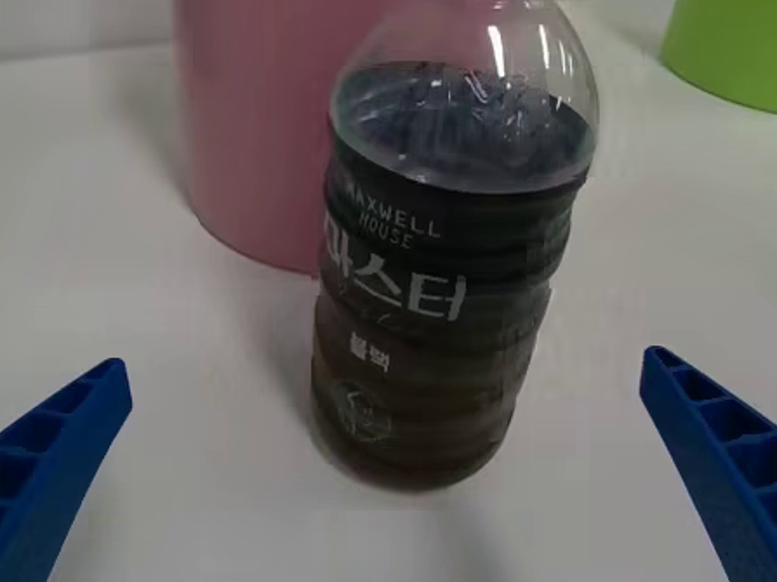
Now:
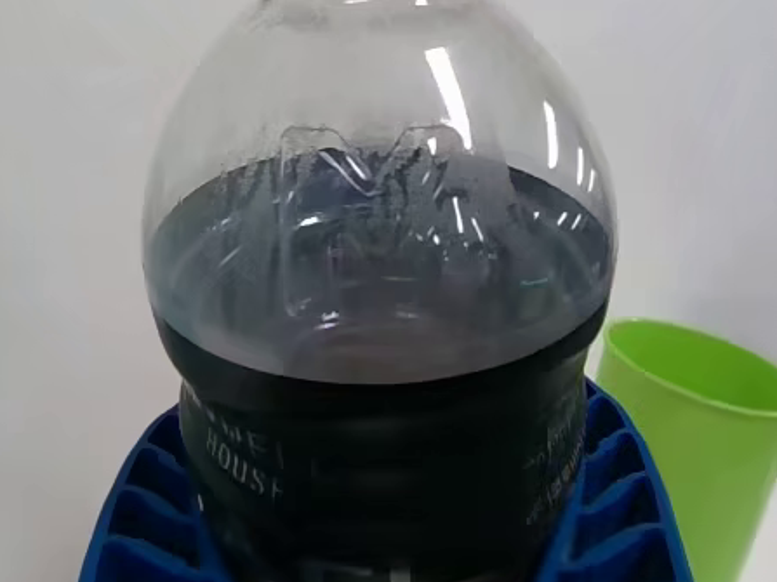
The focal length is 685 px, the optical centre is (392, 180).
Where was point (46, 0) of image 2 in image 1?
out of view
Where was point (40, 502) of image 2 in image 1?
out of view
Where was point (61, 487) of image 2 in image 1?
out of view
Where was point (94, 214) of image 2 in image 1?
out of view
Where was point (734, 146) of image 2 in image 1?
out of view
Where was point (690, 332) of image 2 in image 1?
out of view
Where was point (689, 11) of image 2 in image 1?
out of view
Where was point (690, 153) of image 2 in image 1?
out of view
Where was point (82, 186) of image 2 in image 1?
out of view
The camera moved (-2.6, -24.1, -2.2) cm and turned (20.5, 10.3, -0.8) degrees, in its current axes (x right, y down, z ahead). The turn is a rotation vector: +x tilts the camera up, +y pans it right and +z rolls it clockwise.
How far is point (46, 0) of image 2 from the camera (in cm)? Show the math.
In image 1: out of view, so can't triangulate
Estimated depth ≈ 36.4 cm
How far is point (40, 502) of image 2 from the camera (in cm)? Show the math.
In image 1: out of view, so can't triangulate
Estimated depth ≈ 44.1 cm
